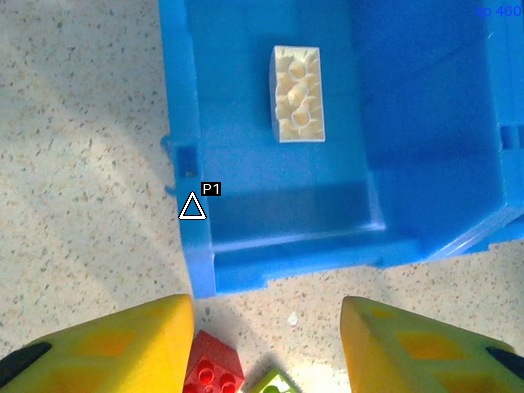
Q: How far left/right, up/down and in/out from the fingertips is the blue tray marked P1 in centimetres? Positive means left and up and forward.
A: 2.7, 1.8, 3.2
